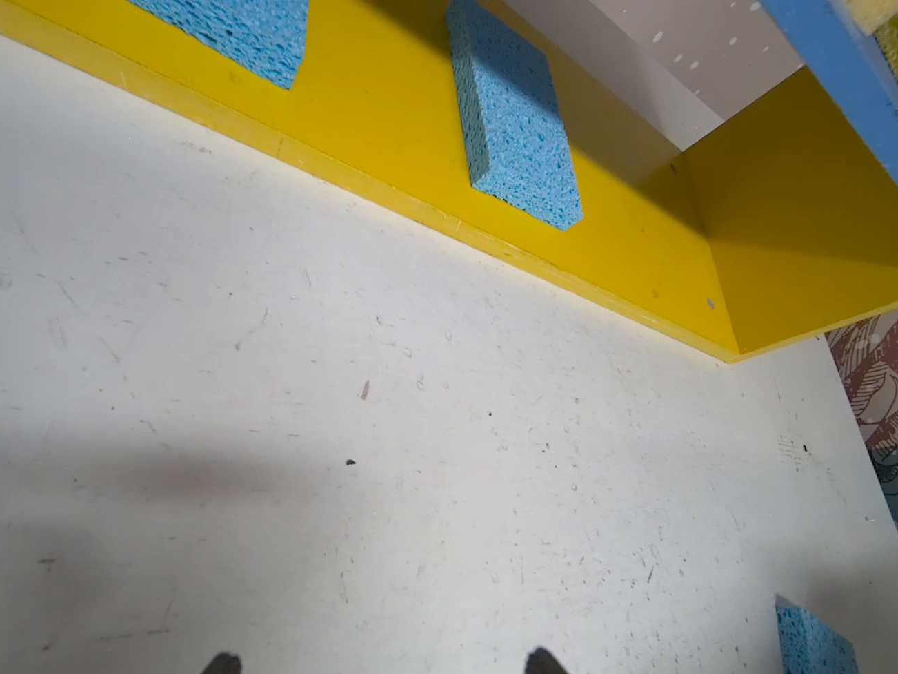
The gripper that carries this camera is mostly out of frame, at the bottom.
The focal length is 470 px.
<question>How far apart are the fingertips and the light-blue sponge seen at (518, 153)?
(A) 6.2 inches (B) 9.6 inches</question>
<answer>B</answer>
